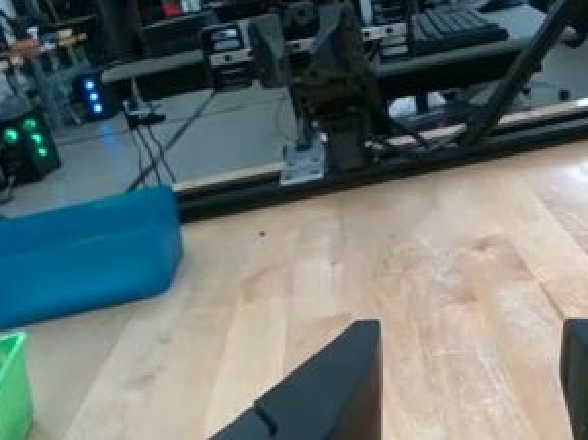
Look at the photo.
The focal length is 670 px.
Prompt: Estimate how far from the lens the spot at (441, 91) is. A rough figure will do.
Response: 108 cm

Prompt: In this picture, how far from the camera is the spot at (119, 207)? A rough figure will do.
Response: 70 cm

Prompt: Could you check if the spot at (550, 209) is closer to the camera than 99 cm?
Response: Yes

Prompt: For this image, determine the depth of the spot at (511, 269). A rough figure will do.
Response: 49 cm

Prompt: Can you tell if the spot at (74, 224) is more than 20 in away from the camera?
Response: Yes

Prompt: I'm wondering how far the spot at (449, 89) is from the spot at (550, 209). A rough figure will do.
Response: 54 cm

